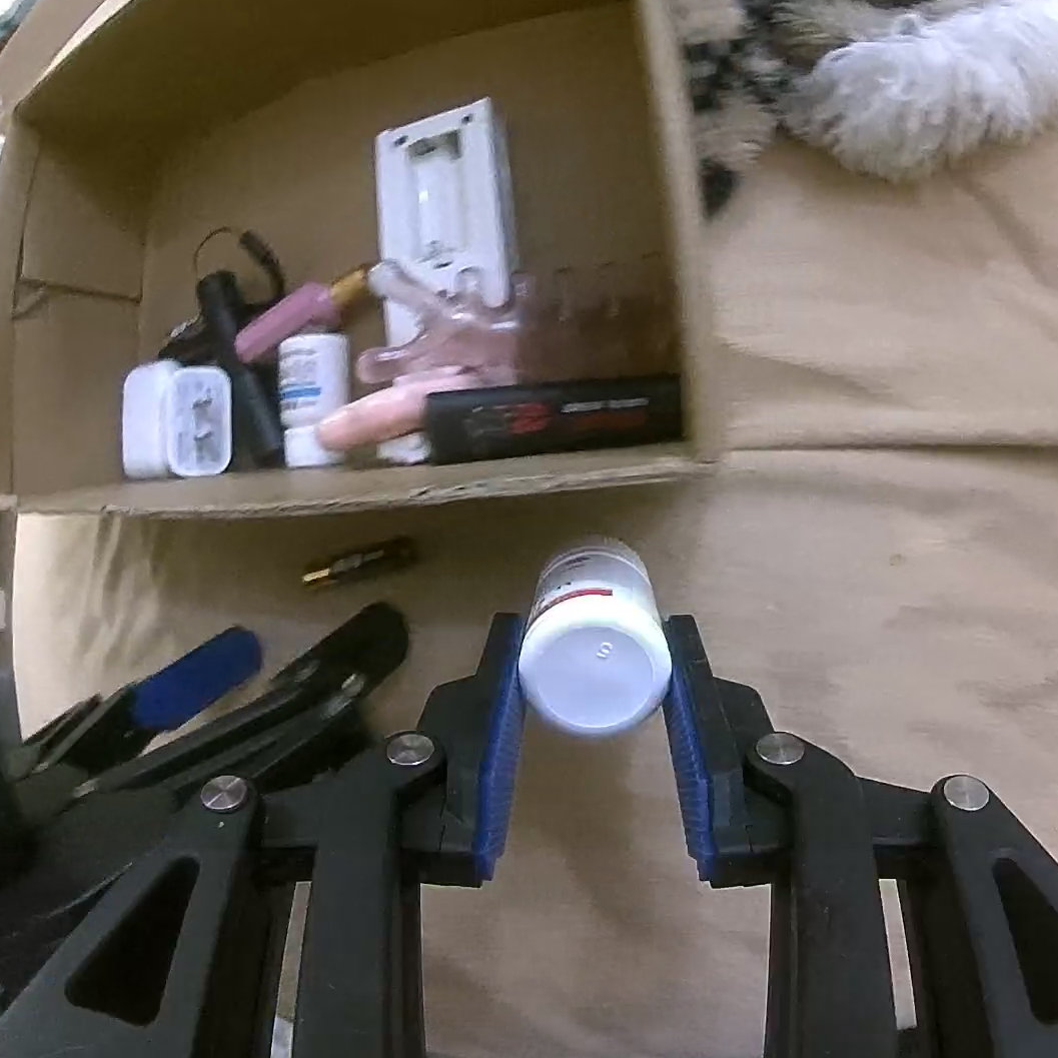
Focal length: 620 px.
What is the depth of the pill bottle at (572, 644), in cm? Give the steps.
True span ~ 2.4 cm
Edges: (519, 659), (660, 621)
Span in the image = sqrt((660 - 519)**2 + (659 - 621)**2) = 146 px
Depth = focal length * true span / span in the image = 620 * 2.4 / 146 = 10.2 cm
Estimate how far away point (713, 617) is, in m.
0.171
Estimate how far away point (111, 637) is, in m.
0.219
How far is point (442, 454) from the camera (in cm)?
15.8
